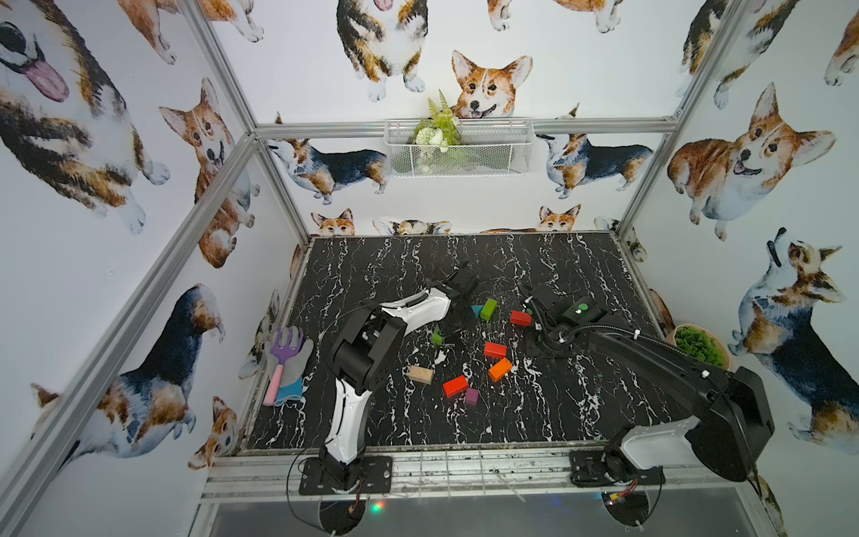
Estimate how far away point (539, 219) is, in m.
1.244
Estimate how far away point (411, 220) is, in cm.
124.7
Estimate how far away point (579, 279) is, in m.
1.119
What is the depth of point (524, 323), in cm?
74.6
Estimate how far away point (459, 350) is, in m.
0.950
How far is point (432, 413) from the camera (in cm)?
84.3
